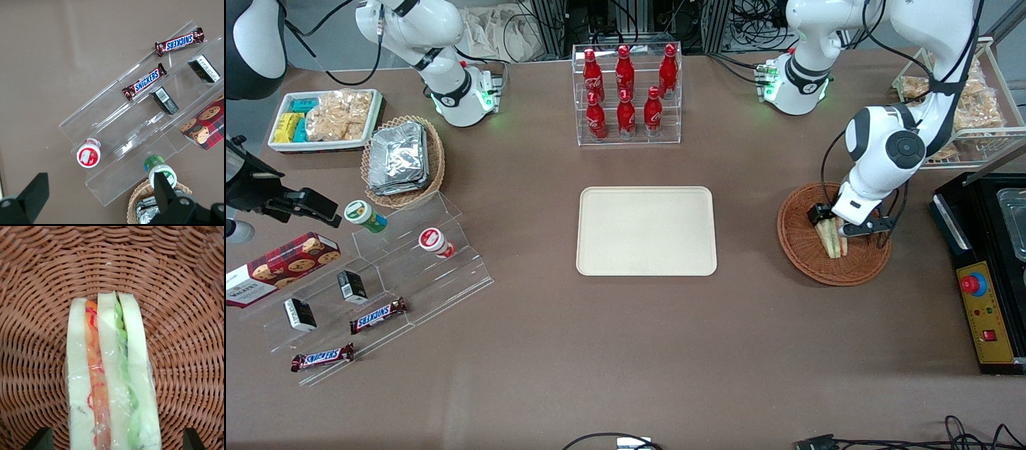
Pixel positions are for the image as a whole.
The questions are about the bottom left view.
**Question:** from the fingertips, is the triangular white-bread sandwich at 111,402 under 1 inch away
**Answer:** nope

